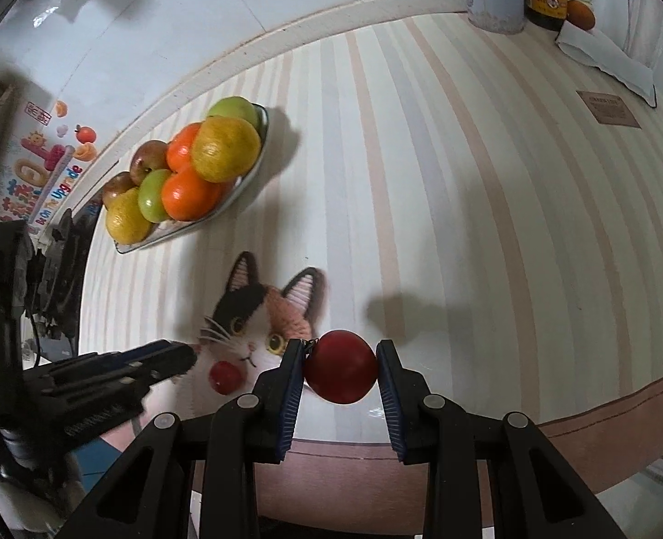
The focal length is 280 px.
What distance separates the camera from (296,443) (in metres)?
0.178

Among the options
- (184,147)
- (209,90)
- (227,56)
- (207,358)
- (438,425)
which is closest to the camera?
(438,425)

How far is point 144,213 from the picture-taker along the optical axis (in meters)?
0.257

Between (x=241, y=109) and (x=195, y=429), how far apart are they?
25.8 centimetres

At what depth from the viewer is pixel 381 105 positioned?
23.5 cm

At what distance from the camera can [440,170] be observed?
0.645 feet

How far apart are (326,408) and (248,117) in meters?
0.255

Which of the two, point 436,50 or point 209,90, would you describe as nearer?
point 436,50

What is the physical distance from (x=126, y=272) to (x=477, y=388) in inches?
16.68

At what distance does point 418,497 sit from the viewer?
137 millimetres

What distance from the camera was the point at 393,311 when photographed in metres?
0.182

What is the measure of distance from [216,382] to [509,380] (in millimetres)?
208

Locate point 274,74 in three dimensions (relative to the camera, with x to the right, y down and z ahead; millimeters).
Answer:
(-81, -272, 322)

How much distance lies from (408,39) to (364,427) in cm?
40.7

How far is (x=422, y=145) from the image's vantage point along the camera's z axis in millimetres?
208

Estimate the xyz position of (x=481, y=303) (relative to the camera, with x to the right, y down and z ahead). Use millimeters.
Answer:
(96, 21, 162)

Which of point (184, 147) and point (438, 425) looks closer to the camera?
point (438, 425)

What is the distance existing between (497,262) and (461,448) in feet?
0.474

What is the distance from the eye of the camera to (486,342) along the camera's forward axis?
0.154 metres

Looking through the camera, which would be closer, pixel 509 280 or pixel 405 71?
pixel 509 280

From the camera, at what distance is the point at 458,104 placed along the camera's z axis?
20.6 cm

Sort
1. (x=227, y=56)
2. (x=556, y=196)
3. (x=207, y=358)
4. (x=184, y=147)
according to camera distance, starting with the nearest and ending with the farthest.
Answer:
(x=556, y=196) < (x=207, y=358) < (x=184, y=147) < (x=227, y=56)

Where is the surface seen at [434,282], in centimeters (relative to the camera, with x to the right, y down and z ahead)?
(6.8, 0.8, 17.7)
